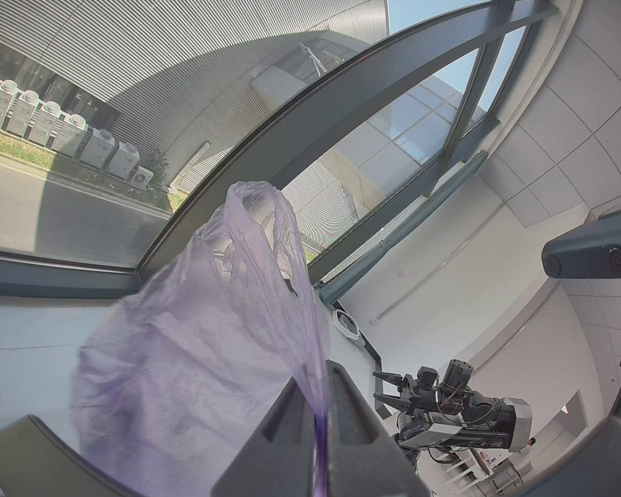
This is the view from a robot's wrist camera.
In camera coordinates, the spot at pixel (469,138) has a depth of 175.6 cm.
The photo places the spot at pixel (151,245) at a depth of 60.0 cm.
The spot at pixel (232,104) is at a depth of 44.3 cm.
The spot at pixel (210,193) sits 55.8 cm from the camera.
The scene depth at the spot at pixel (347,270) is 255.4 cm.
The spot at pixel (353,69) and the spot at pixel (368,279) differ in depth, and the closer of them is the spot at pixel (353,69).
